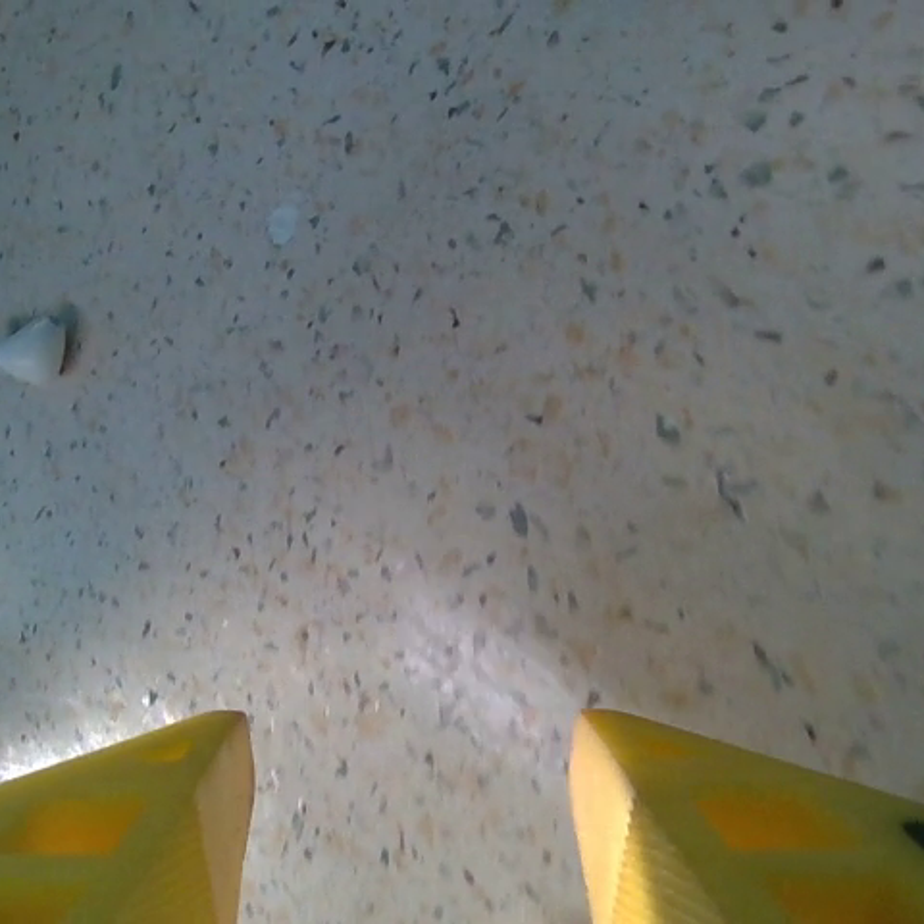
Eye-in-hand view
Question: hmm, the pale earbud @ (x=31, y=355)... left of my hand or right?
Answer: left

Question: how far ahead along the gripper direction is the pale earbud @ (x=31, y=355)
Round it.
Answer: around 0.10 meters

